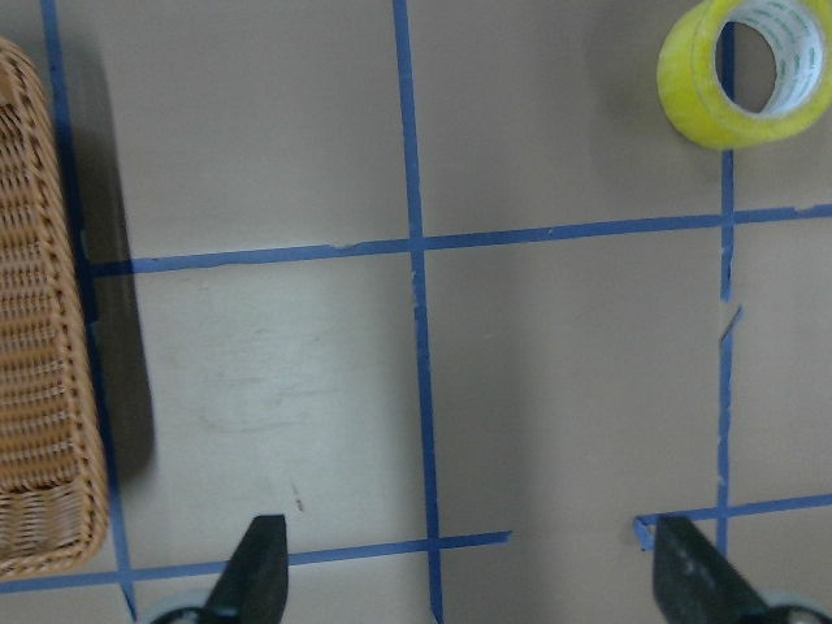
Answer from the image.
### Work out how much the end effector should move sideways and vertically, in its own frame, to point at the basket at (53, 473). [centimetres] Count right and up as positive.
[-26.5, -8.0]

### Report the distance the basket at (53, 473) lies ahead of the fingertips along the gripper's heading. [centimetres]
24.8

